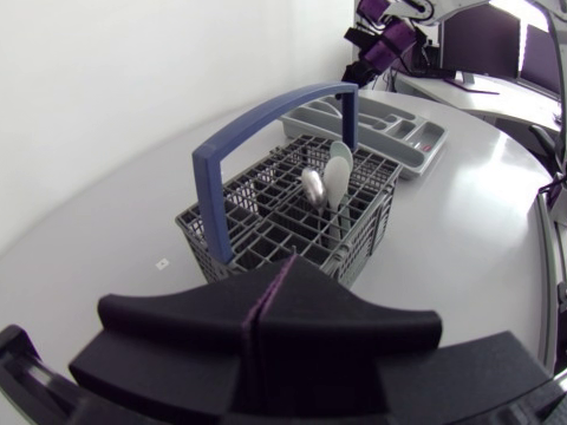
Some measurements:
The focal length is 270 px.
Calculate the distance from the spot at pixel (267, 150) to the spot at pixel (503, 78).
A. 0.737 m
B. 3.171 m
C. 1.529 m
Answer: C
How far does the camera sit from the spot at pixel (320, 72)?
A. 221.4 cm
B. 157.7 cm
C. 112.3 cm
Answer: C
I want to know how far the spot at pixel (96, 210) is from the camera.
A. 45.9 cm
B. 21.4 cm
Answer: A
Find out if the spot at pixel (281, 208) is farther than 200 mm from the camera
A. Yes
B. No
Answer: A
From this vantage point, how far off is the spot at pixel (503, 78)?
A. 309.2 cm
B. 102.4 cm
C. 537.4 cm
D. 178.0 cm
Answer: B
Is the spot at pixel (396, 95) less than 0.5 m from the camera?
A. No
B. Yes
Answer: A
